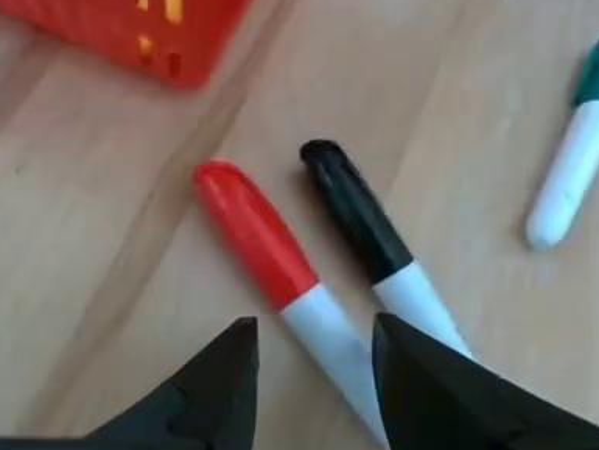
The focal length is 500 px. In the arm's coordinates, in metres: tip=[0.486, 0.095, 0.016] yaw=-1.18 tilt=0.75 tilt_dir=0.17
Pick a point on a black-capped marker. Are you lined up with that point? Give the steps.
Black-capped marker: at (358, 221)
Where the gripper would land if lowered vertically: (303, 338)
Error right in the picture ≈ 0.014 m
Error up in the picture ≈ 0.028 m
Picture right, in the arm's axes = (cos(yaw), sin(yaw)) = (cos(-1.18), sin(-1.18)) = (0.381, -0.925)
Picture up, in the arm's axes = (-sin(yaw), cos(yaw)) = (0.925, 0.381)
Move = error right × picture right + error up × picture up = 0.014 × (0.381, -0.925) + 0.028 × (0.925, 0.381) = (0.031, -0.002) m
Goal = tip + move = (0.486, 0.095) + (0.031, -0.002) = (0.517, 0.093) m
Length of the move = √(0.031² + (-0.002)²) = 0.031 m
Lined up (within 0.02 m)? 0.031 ≥ 0.02, so no
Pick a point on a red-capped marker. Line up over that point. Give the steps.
Red-capped marker: at (259, 234)
Where the gripper would land if lowered vertically: (303, 338)
Error right in the picture ≈ -0.011 m
Error up in the picture ≈ 0.022 m
Picture right, in the arm's axes = (cos(yaw), sin(yaw)) = (cos(-1.18), sin(-1.18)) = (0.381, -0.925)
Picture up, in the arm's axes = (-sin(yaw), cos(yaw)) = (0.925, 0.381)
Move = error right × picture right + error up × picture up = -0.011 × (0.381, -0.925) + 0.022 × (0.925, 0.381) = (0.016, 0.019) m
Goal = tip + move = (0.486, 0.095) + (0.016, 0.019) = (0.502, 0.114) m
Length of the move = √(0.016² + 0.019²) = 0.025 m
Lined up before the move (within 0.02 m)? 0.025 ≥ 0.02, so no
